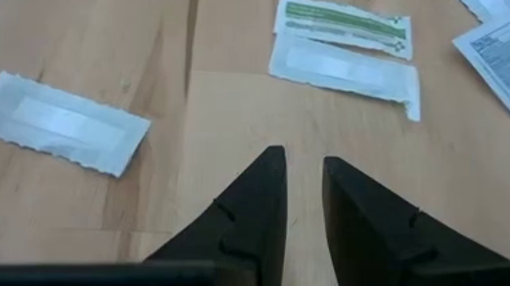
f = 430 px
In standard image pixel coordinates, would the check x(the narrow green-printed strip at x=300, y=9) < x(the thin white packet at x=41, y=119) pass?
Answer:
no
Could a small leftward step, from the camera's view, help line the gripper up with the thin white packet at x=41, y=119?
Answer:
yes
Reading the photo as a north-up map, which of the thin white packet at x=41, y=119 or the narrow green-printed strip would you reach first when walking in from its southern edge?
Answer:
the thin white packet
